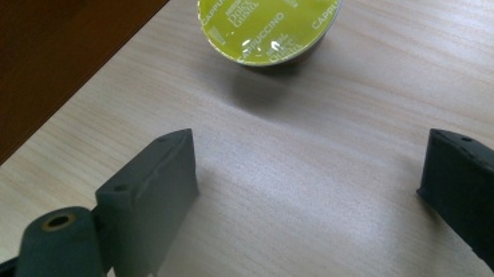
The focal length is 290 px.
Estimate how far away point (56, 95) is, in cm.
11.5
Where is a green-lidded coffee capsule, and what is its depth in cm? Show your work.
Position in the image: (268, 7)
Opposite edges: (200, 17), (335, 17)
Size in pixels = 335 − 200 = 135 px
Real size ≈ 4.8 cm
Depth = focal length × real size / size in pixels = 290 × 4.8 / 135 = 10.3 cm
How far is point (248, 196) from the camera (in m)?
0.101
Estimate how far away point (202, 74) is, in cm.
12.6
